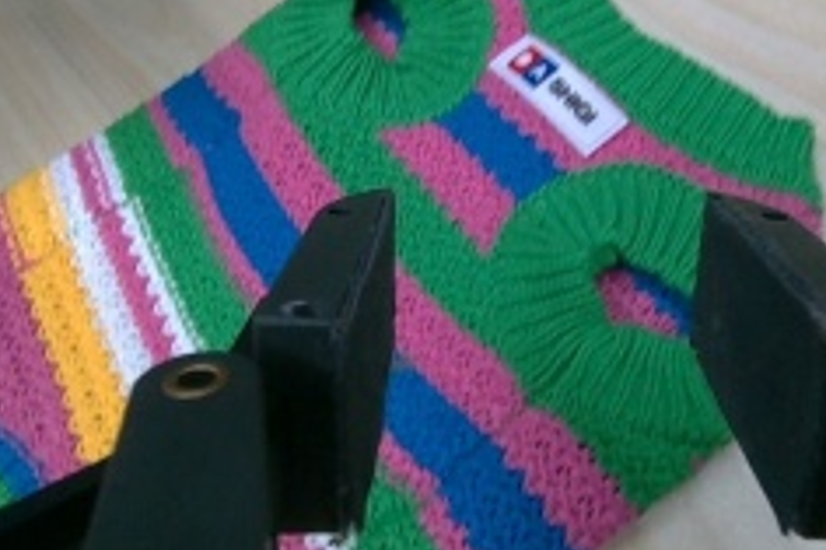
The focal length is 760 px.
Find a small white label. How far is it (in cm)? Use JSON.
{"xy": [537, 71], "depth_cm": 19.1}
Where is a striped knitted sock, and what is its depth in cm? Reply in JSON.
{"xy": [449, 78], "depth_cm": 20.0}
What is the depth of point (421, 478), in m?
0.151
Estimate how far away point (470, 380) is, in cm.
15.9
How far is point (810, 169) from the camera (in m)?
0.168
